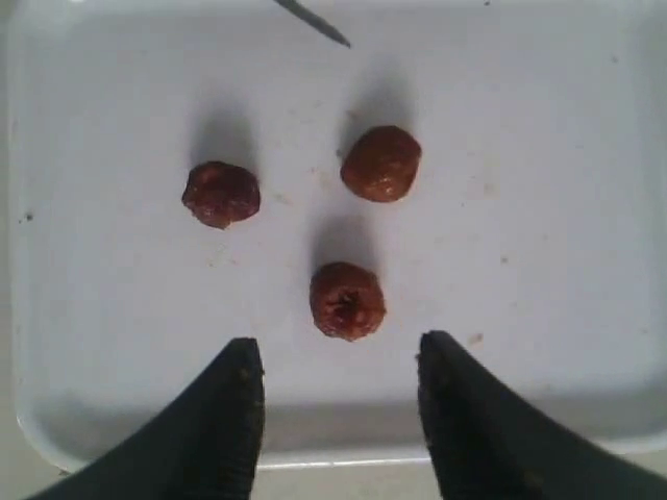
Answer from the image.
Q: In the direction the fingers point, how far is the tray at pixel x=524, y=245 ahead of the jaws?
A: about 86 mm
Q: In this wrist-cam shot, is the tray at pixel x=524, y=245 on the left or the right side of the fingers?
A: right
